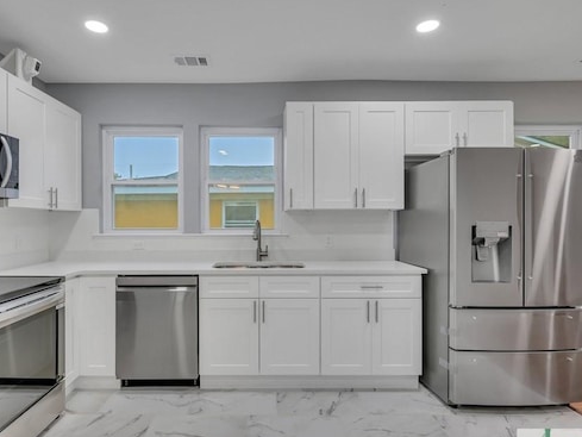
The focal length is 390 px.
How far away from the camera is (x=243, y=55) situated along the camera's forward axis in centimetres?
308

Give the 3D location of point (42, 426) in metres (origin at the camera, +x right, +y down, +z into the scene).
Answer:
(-1.48, 1.24, 2.21)

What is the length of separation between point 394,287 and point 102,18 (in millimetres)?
2762

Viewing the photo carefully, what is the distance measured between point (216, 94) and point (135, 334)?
2219 millimetres

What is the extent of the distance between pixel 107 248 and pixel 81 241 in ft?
0.82

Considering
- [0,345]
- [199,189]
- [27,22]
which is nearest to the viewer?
[0,345]

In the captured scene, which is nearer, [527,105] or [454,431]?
[454,431]

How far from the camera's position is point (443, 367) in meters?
2.88

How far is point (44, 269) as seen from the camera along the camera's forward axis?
2.83 m

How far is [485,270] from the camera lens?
2.80 metres

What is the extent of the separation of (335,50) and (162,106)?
164cm

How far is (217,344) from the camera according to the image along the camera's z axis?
297 cm

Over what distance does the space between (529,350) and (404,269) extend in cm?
94

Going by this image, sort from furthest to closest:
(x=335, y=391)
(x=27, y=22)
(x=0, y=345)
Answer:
(x=335, y=391), (x=27, y=22), (x=0, y=345)

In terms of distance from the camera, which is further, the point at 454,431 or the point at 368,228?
the point at 368,228

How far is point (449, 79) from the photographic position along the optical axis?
373 centimetres

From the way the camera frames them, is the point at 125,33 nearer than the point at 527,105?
Yes

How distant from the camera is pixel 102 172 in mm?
3585

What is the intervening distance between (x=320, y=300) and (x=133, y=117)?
2.38 m

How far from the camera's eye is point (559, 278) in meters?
2.81

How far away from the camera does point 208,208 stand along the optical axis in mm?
3718

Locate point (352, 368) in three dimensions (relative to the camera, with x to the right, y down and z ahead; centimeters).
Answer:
(46, 114, 303)

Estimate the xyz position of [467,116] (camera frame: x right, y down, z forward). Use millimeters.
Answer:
(1467, -859, 3478)
